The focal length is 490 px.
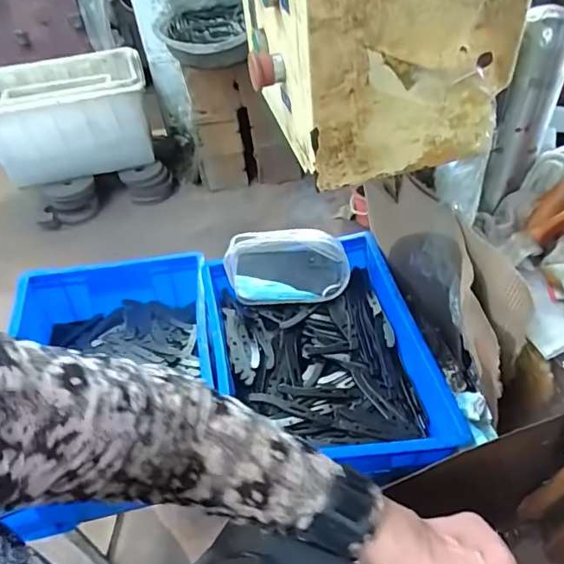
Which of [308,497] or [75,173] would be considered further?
[75,173]

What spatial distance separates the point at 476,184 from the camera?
54.2 cm

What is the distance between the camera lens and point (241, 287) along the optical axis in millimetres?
816

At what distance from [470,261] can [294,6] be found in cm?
29.7

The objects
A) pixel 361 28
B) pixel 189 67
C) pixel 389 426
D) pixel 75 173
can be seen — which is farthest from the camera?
pixel 75 173

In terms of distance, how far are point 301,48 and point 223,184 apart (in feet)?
6.172

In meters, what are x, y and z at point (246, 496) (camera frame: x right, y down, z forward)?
(-0.025, 0.150, 0.337)

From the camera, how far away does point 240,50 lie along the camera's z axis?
6.125ft

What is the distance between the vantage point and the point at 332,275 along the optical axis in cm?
82.2

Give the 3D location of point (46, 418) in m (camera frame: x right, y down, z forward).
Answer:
(-0.117, 0.068, 0.247)

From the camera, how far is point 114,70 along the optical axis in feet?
7.173

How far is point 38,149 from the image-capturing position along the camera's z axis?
216.1 cm

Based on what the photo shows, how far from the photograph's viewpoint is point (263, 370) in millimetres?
745

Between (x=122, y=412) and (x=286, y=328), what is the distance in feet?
1.712

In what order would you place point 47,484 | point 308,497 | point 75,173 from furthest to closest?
1. point 75,173
2. point 308,497
3. point 47,484

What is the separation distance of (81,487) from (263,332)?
53.8 centimetres

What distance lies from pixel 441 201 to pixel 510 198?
105 millimetres

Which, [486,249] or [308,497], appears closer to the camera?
[308,497]

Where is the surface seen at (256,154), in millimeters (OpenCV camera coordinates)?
(-104, -541, 2158)

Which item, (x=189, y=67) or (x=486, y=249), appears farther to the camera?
(x=189, y=67)

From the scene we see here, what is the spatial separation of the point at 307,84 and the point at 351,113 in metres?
0.047

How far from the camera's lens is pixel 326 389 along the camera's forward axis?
73.3cm

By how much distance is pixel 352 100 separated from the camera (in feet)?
1.481
